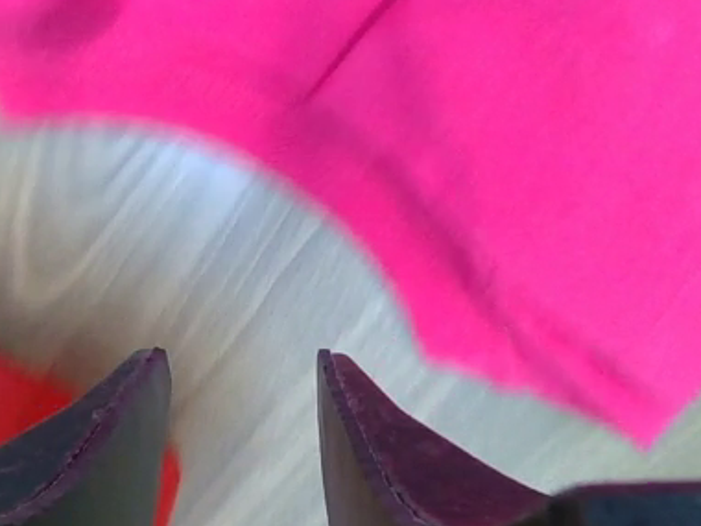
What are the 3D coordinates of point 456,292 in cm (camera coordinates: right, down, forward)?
(3.1, 0.9, 21.7)

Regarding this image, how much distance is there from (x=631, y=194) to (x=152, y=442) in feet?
0.468

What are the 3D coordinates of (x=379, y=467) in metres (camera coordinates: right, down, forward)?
(0.003, 0.024, 0.085)

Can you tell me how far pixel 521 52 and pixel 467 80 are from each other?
0.014 m

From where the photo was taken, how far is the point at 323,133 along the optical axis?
0.199 meters

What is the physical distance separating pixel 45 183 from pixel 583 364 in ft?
0.567

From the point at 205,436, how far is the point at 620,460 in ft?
0.463

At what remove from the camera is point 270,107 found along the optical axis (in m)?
0.197

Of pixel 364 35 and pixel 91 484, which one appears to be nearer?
pixel 91 484

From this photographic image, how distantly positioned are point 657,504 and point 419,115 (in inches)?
6.61

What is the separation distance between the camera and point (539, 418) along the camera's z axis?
9.52 inches

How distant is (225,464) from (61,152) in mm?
125

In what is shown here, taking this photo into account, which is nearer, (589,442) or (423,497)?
(423,497)

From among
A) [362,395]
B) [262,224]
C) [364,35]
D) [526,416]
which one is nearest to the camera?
[362,395]

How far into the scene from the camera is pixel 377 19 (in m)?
0.185

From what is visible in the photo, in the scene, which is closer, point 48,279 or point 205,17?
point 205,17

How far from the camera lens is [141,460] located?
114mm

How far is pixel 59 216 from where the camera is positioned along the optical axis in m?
0.216

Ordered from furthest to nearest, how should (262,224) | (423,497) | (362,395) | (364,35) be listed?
(262,224), (364,35), (362,395), (423,497)

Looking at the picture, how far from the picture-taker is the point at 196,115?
200 millimetres

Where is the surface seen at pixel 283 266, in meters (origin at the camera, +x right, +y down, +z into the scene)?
(-0.021, 0.001, 0.221)

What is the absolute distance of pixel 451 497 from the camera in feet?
0.246

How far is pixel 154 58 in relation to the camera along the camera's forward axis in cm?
19.3
